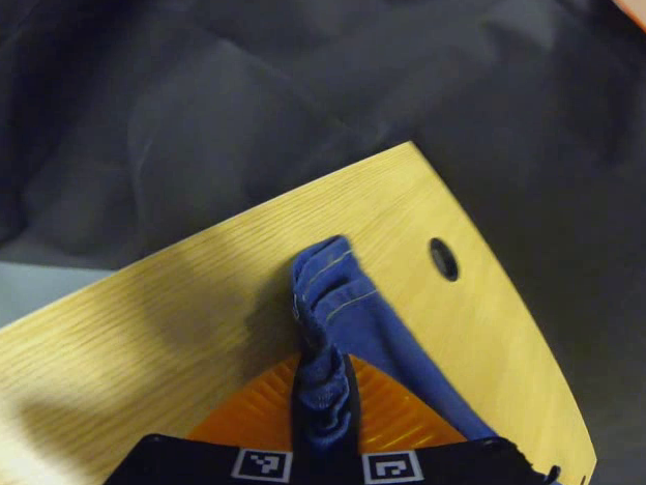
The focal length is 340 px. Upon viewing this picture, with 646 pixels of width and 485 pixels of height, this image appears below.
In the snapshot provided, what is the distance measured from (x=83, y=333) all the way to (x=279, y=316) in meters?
0.108

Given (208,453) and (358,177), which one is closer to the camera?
(208,453)

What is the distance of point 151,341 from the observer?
13.3cm

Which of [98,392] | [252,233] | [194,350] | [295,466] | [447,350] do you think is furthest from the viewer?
[447,350]

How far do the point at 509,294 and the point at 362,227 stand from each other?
30.0 centimetres

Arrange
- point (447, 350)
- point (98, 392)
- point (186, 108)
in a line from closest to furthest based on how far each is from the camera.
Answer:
point (98, 392)
point (447, 350)
point (186, 108)

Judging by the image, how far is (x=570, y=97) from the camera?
0.935ft

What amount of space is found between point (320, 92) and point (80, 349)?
42.1 cm

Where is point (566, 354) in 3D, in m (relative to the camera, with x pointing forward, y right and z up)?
(0.420, 0.410, -0.224)

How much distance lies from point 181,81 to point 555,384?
779 mm

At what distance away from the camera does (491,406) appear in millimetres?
272

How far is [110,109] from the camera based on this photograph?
366mm

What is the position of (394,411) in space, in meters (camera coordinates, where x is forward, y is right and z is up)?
(0.096, 0.024, -0.064)

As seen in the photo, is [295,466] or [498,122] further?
[498,122]

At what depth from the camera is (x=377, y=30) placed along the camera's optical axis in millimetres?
330

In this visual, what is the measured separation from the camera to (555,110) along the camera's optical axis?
0.307m

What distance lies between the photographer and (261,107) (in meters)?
0.420

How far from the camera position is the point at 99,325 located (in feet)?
0.392

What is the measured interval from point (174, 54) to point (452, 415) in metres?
0.554

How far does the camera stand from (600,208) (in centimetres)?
31.9

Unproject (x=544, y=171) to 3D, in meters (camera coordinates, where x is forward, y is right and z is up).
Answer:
(0.355, 0.290, 0.101)

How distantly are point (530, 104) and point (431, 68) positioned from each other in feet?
0.456

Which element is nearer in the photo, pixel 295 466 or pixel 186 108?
pixel 295 466
